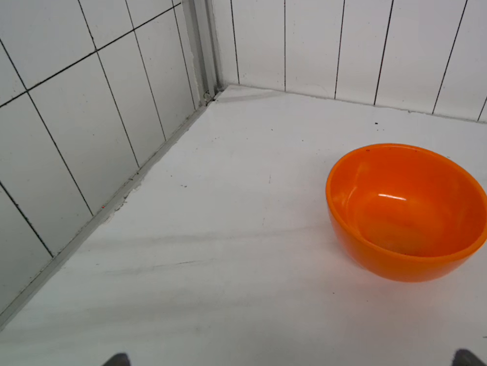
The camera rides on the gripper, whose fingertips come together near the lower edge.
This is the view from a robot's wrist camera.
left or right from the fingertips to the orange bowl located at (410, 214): right
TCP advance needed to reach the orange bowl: 0.172 metres
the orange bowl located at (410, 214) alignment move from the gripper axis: right by 0.113 metres and down by 0.062 metres
